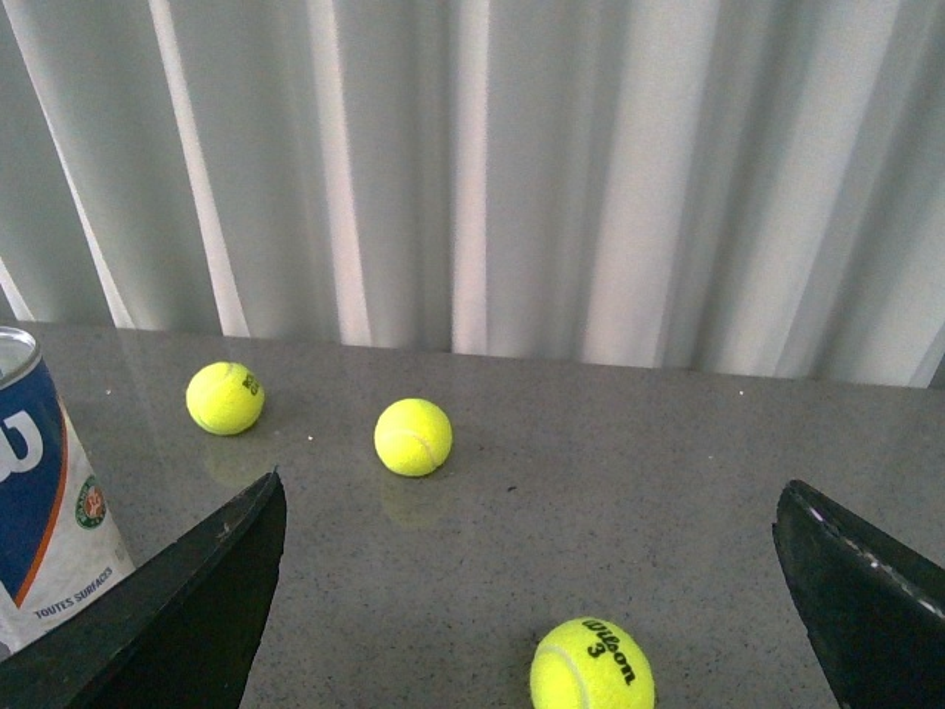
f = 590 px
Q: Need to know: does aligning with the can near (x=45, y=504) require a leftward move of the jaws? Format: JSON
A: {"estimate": true}
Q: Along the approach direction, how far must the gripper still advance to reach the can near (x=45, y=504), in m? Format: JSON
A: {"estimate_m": 0.120}
